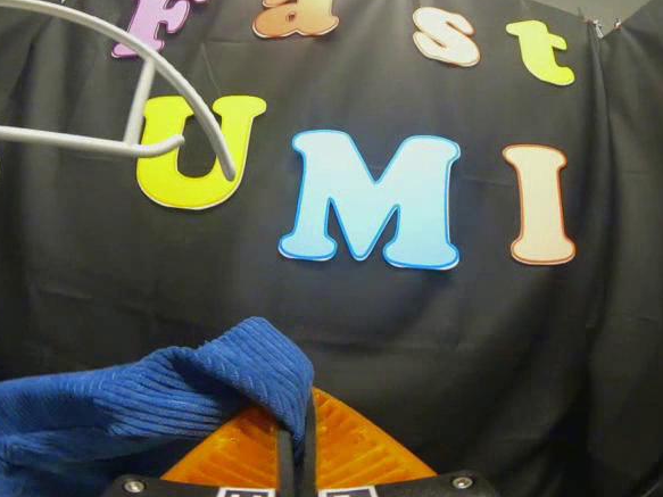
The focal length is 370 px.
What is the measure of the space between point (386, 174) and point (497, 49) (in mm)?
526

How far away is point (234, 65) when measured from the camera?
0.738 metres

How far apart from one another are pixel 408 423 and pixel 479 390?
0.168m

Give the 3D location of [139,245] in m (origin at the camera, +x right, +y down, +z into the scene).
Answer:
(-0.405, -0.003, 0.694)

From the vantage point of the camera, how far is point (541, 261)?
0.695 meters

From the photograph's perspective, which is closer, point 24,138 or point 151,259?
point 24,138

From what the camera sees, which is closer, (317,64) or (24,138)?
(24,138)

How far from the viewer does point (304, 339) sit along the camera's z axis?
2.231 ft

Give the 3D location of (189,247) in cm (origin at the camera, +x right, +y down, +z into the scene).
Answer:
(-28.7, 0.0, 69.8)

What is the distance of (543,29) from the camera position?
2.447 ft

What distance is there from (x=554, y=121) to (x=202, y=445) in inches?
37.66

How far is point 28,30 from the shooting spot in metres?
0.621

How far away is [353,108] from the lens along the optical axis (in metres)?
0.726

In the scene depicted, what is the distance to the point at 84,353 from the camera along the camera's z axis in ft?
2.174

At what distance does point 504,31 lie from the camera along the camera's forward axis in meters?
0.747

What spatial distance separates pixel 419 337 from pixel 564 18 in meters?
1.164

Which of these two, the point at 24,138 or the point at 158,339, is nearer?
the point at 24,138

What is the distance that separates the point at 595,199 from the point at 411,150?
48.8 centimetres

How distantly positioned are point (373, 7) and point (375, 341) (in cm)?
91.6

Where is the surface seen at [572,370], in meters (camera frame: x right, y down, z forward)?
(0.588, 0.342, 0.696)

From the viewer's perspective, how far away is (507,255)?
0.696m
